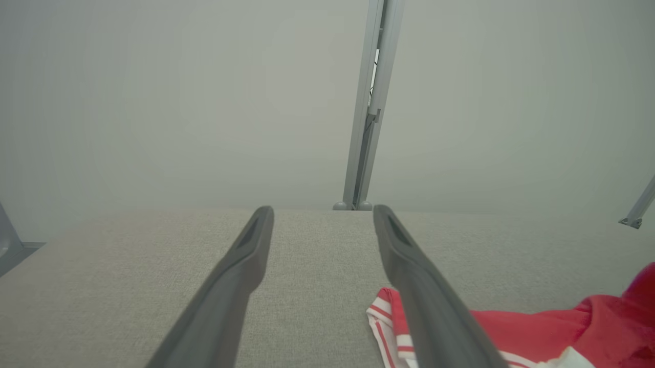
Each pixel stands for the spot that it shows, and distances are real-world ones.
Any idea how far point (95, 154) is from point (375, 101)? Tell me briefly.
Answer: I get 73.2 cm.
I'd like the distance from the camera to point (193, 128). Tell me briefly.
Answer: I'd estimate 61.5 cm.
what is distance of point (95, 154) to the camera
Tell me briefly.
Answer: I'd say 62.2 cm.
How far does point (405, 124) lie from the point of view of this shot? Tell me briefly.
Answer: Close to 66.1 cm.
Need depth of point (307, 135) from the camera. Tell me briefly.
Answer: That's 64.6 cm.
